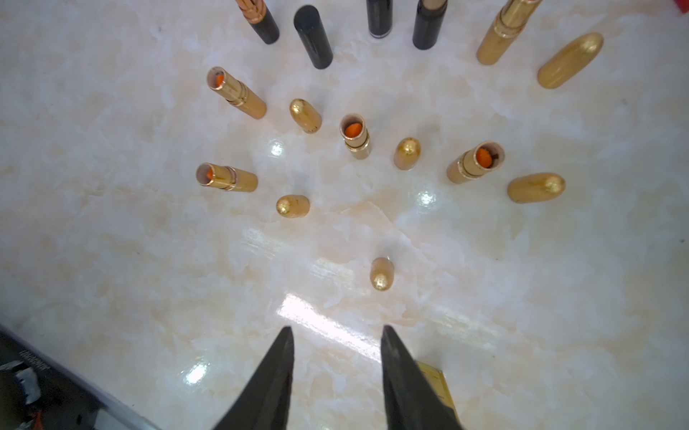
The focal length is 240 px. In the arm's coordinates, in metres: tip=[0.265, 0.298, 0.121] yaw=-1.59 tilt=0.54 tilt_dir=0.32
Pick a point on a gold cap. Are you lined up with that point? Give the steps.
Gold cap: pixel (382, 274)
Going straight down, the gripper lands at: (363, 277)
Offset right in the image: about 0.016 m
Offset up in the image: about 0.010 m
Image right, in the arm's axes = (cos(yaw), sin(yaw)) = (cos(-1.59), sin(-1.59)) = (-0.019, -1.000)
Image up, in the arm's axes = (-sin(yaw), cos(yaw)) = (1.000, -0.019)
Move = offset right * image right + offset up * image up = 0.016 * (-0.019, -1.000) + 0.010 * (1.000, -0.019) = (0.010, -0.016) m
New position = tip + move = (0.265, 0.298) + (0.010, -0.016) = (0.275, 0.282) m
Length of the move = sqrt(0.010^2 + (-0.016)^2) = 0.019 m
Lined up (within 0.02 m)? 0.019 < 0.02, so yes
